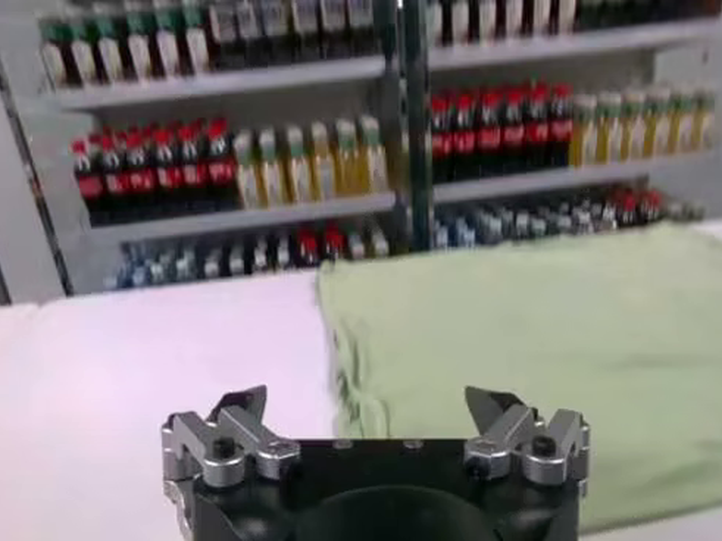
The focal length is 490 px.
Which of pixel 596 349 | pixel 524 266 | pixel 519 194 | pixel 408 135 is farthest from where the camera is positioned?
pixel 519 194

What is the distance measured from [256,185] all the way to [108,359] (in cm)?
88.9

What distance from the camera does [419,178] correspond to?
1286 millimetres

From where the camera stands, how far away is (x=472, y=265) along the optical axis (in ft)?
2.157

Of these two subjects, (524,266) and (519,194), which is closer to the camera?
(524,266)

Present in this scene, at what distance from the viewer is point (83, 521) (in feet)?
1.017

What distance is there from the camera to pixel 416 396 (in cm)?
41.0

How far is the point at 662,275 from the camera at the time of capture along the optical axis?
0.587 m

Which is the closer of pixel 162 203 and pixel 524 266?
pixel 524 266

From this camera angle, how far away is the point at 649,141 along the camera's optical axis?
1.445 metres

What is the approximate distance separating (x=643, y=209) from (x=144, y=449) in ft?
5.084

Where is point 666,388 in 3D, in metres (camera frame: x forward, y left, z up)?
(0.397, -0.245, -0.095)

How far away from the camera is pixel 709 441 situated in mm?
340

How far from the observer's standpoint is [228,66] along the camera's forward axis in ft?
4.145

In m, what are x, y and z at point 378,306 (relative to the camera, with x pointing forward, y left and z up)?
(0.571, -0.020, -0.042)

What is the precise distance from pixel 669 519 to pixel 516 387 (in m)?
0.141

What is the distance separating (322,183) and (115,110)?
0.731 meters

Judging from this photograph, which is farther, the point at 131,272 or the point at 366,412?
the point at 131,272

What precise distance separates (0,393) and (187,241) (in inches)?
44.85

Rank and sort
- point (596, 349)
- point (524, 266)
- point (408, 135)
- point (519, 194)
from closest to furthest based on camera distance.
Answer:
point (596, 349), point (524, 266), point (408, 135), point (519, 194)

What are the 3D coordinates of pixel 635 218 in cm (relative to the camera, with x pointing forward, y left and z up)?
(149.9, -82.7, 15.7)

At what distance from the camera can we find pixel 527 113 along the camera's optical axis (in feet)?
4.545

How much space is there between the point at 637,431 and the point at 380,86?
4.005 ft
